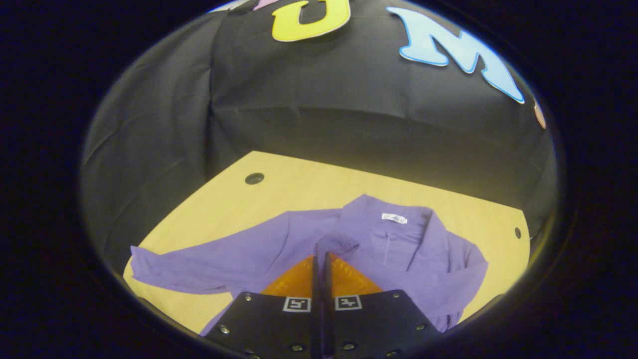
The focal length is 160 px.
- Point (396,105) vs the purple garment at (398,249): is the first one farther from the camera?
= Yes.
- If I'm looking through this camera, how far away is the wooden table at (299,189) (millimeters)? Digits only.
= 365
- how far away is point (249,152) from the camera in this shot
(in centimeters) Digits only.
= 60.1
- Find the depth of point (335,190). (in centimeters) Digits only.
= 35.9
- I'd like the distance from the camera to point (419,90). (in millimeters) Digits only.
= 240
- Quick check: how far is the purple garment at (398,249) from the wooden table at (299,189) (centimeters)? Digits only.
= 25.4
